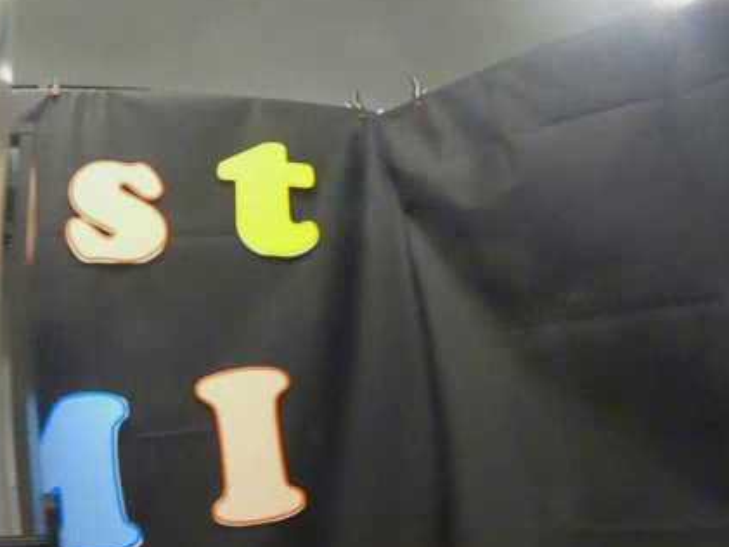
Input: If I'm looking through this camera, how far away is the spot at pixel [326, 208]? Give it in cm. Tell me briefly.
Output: 108.7 centimeters from the camera.
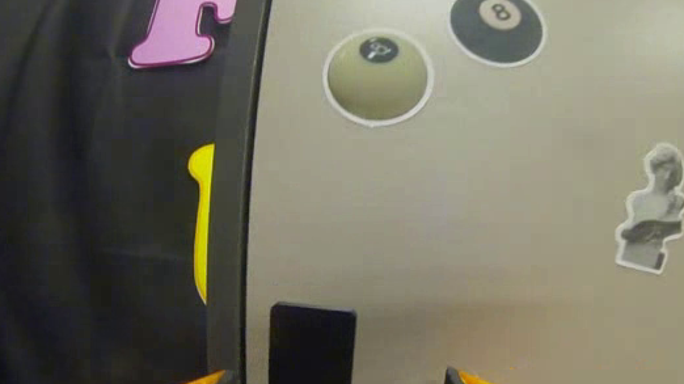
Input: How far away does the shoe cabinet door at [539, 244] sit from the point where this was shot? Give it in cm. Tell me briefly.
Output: 16.2 centimeters from the camera.
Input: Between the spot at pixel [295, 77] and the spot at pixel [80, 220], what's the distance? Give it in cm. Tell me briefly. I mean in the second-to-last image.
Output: It's about 67.3 centimeters.
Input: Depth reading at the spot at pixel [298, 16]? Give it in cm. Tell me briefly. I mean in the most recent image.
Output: Close to 18.4 centimeters.
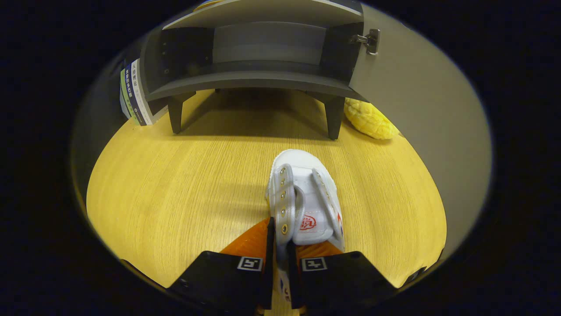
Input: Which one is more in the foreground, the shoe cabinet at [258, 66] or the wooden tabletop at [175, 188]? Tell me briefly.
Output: Pretty sure it's the wooden tabletop.
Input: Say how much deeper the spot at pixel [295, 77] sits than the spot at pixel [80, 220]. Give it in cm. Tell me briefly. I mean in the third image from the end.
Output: That's about 40.6 centimeters.
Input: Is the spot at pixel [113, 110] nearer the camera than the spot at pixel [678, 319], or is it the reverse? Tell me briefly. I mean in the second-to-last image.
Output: The spot at pixel [678, 319] is in front.
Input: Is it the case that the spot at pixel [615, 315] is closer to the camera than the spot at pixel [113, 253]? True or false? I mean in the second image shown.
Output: True.
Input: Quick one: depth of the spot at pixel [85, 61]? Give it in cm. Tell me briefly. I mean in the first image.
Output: I'd estimate 105.4 centimeters.
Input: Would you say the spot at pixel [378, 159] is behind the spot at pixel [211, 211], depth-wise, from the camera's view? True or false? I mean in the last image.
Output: True.
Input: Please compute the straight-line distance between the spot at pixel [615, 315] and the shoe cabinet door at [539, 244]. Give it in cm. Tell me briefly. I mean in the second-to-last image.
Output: I'd say 5.5 centimeters.
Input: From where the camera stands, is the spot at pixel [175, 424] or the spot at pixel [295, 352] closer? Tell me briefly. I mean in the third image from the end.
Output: That's the spot at pixel [175, 424].
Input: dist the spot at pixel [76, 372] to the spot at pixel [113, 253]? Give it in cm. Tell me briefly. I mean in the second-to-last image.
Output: Roughly 29.6 centimeters.
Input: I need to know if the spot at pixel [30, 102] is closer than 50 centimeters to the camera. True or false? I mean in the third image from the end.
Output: False.
